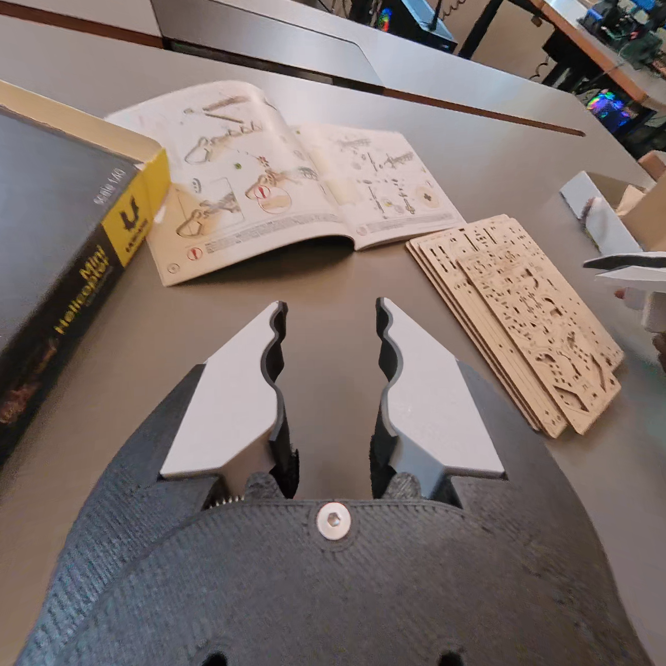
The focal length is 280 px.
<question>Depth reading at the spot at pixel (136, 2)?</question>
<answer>~260 mm</answer>
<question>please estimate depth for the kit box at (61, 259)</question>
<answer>~115 mm</answer>
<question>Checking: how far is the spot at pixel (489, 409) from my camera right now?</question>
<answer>~76 mm</answer>
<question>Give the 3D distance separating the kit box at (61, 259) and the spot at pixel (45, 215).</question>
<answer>~24 mm</answer>
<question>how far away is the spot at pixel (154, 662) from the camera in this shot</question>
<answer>~37 mm</answer>
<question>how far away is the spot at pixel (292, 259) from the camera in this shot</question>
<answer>~202 mm</answer>
